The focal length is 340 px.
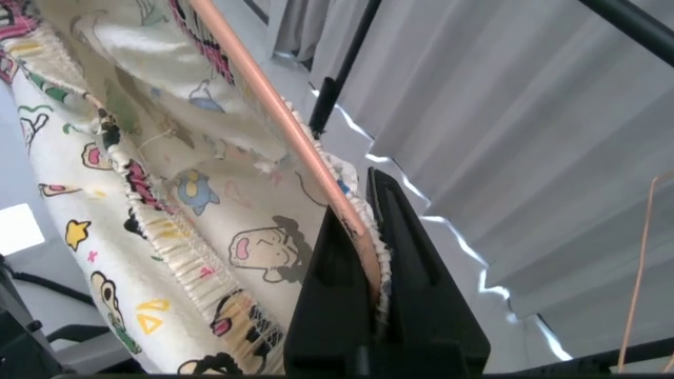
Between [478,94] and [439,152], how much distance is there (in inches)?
12.20

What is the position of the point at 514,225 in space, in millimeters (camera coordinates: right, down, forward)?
(737, 157, 1385)

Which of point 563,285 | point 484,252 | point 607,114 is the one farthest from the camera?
point 484,252

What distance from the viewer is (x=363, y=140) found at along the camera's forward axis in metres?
1.788

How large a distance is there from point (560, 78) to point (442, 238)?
31.49 inches

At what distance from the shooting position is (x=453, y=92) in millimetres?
1340

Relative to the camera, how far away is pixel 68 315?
96.8 cm

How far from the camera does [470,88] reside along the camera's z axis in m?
1.284

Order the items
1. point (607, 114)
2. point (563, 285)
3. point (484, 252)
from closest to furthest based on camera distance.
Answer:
1. point (607, 114)
2. point (563, 285)
3. point (484, 252)

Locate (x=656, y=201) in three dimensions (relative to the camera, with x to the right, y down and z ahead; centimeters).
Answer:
(93.9, 4.2, 98.0)

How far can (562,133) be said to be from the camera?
111.3 cm

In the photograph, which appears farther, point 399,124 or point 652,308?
point 399,124

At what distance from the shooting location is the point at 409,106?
1.509m

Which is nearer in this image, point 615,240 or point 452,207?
point 615,240

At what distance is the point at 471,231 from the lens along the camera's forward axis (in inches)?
60.89

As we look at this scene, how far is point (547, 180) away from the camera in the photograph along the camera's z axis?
121.5 cm

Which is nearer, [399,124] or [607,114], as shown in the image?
[607,114]

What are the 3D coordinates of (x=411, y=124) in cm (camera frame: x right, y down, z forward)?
(35.2, -28.6, 155.6)

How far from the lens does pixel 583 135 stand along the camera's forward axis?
1074mm

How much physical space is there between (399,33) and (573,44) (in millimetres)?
632

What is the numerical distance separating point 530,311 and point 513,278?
0.491 ft

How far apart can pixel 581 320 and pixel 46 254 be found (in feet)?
6.185

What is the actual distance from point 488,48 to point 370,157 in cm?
73.3
